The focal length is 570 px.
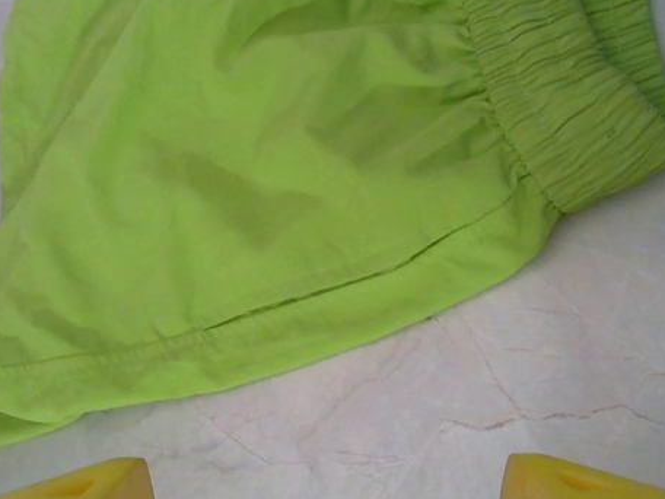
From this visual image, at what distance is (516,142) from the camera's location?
236 millimetres

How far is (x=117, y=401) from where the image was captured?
30.2cm

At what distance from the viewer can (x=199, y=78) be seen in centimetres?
31.4

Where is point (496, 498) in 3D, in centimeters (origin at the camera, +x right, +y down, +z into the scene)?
(6.4, 9.7, 22.2)

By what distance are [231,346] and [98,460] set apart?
13.0 cm

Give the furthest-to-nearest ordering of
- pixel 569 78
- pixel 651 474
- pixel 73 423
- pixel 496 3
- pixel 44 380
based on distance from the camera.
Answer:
pixel 73 423, pixel 44 380, pixel 496 3, pixel 569 78, pixel 651 474

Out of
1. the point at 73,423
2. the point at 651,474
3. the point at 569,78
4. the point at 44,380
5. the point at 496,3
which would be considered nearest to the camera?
the point at 651,474

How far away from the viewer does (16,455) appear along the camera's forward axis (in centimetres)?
37.1

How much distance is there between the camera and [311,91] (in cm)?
28.2

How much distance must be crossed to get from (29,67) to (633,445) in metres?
0.495

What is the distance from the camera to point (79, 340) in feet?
1.006

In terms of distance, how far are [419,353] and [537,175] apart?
3.54 inches

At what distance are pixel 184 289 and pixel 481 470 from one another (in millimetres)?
163

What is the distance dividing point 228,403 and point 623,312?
0.192 meters

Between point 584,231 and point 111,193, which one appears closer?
point 584,231

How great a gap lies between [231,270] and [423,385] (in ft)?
0.348

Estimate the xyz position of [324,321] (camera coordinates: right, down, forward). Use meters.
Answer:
(-0.004, 0.033, 0.264)

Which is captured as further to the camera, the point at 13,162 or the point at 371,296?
the point at 13,162

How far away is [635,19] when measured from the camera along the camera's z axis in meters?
0.243

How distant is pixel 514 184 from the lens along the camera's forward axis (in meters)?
0.232

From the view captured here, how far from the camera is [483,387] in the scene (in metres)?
0.237

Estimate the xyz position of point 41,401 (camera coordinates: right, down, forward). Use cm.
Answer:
(-16.2, 8.5, 30.9)

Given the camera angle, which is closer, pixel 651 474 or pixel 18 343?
pixel 651 474
